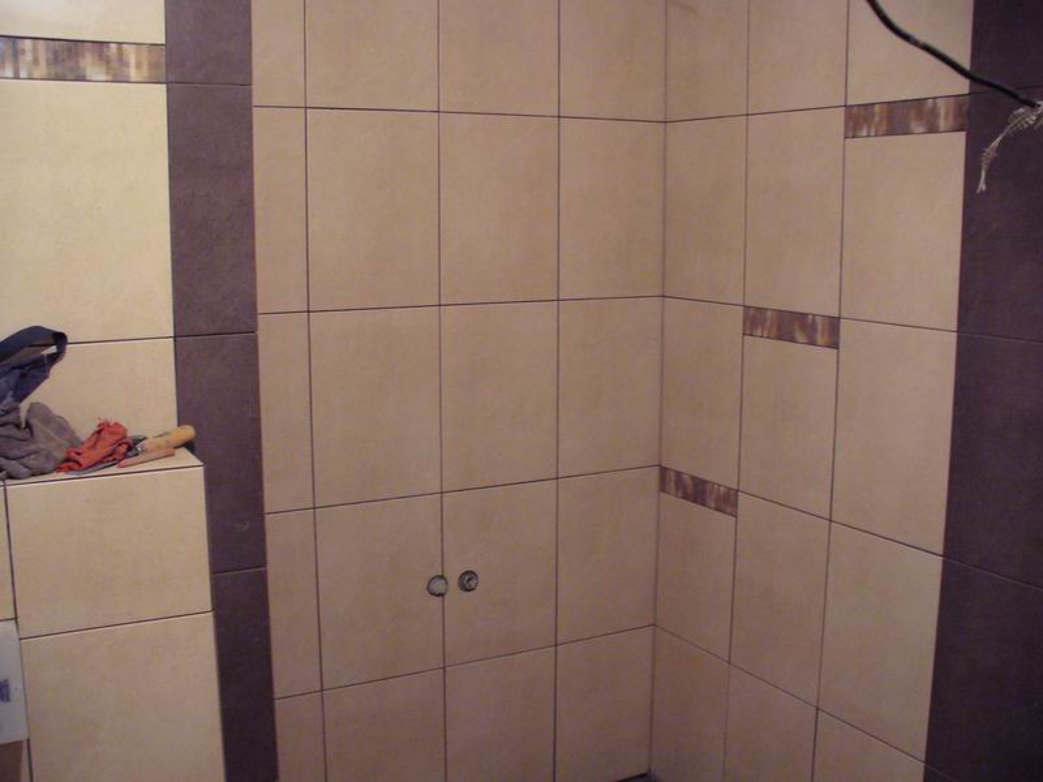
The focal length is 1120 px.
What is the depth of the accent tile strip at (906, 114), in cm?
174.9
